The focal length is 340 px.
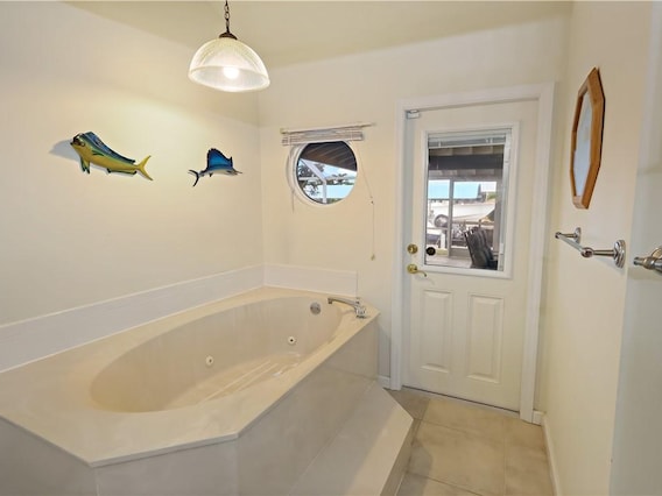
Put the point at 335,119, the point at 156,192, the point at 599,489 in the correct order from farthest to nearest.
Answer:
the point at 335,119, the point at 156,192, the point at 599,489

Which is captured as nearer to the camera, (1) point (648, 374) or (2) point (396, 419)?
(1) point (648, 374)

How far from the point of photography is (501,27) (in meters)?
1.97

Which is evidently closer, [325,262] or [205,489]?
[205,489]

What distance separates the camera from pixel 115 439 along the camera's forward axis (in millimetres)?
1064

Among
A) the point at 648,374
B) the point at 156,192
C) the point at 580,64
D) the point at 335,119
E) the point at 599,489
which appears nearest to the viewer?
the point at 648,374

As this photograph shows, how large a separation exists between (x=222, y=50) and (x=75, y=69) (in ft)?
2.64

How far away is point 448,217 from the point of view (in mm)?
2288

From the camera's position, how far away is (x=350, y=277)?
2580mm

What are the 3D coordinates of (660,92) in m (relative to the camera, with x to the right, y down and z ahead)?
(0.72, -0.34, 0.74)

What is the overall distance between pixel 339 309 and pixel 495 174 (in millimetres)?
1345

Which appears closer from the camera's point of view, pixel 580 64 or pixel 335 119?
pixel 580 64

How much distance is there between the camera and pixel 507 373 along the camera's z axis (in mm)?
2210

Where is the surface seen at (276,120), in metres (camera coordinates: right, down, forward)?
(-0.42, -1.00, 2.70)

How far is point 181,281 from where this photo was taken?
7.33 ft

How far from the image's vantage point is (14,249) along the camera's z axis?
1.48 m

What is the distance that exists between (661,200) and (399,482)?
160cm

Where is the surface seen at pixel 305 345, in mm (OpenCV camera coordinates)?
(-184, 723, 2553)

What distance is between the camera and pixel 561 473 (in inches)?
60.3

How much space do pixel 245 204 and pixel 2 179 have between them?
1.45m

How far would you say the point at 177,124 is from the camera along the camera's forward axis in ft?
6.99

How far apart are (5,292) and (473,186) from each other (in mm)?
2476

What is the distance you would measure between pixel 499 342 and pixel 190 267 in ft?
6.84
